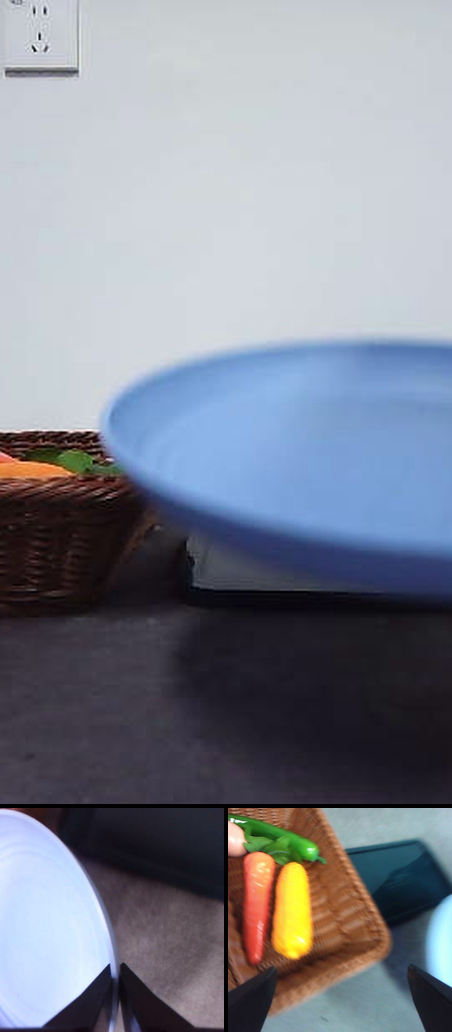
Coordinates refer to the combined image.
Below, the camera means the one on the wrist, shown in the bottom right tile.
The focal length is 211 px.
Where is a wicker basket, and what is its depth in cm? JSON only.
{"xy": [344, 924], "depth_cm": 32.2}
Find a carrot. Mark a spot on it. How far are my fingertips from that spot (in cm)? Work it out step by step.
Where the fingertips would meet: at (344, 971), depth ≈ 12.3 cm
Carrot: at (256, 901), depth ≈ 26.4 cm
Ahead = object depth - fingertip depth = 26.4 - 12.3 = 14.1 cm
Right of the fingertips ≈ -10.8 cm
Down from the fingertips ≈ -5.3 cm
Straight-line distance = √(ahead² + right² + down²) = √(14.1² + (-10.8)² + (-5.3)²) = 18.5 cm
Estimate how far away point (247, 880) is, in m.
0.267
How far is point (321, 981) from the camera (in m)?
0.232
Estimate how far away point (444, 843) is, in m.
0.556
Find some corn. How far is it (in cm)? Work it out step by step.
Position in the image: (292, 915)
Edge pixels: (274, 910), (311, 910)
Size in pixels = 311 - 274 = 37 px
Physical size ≈ 4.6 cm
Depth = focal length × physical size / size in pixels = 211 × 4.6 / 37 = 26.2 cm
